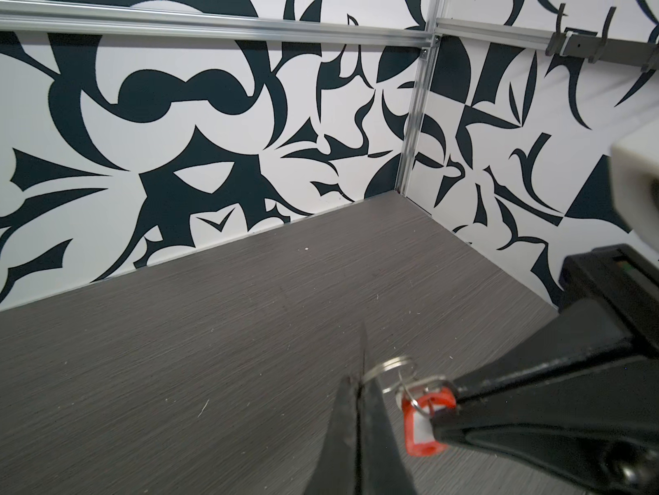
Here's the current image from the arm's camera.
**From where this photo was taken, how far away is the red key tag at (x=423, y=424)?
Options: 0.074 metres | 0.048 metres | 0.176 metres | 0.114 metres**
0.114 metres

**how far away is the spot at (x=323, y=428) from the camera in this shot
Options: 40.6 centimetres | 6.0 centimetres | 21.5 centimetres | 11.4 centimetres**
40.6 centimetres

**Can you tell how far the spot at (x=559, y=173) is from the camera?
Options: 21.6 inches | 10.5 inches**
21.6 inches

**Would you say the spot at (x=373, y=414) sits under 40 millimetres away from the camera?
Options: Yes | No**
No

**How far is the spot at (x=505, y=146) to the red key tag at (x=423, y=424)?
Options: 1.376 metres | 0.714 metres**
0.714 metres

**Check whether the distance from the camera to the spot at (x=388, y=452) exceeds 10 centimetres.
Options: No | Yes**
No

